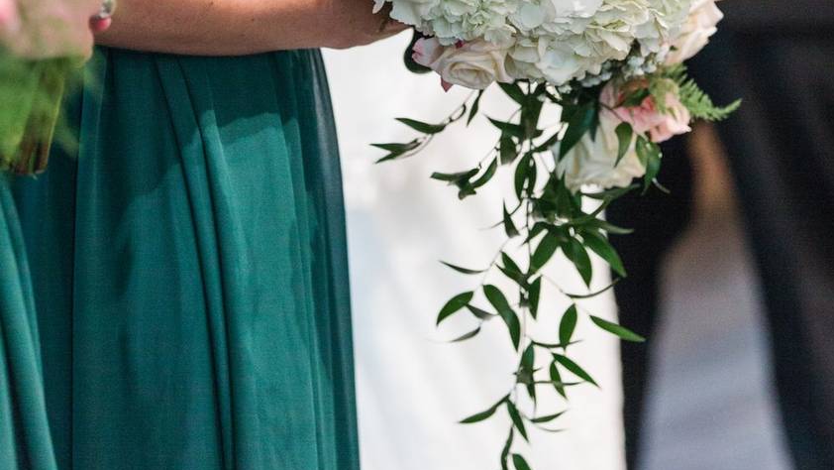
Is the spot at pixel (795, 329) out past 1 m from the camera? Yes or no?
Yes.
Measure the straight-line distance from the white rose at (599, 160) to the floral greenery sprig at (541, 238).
0.13 m.
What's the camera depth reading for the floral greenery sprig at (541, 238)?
1.61 m.
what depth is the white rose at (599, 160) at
1.50 m.
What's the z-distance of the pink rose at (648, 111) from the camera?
1.49 m.
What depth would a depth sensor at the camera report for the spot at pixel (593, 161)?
1.50 m.
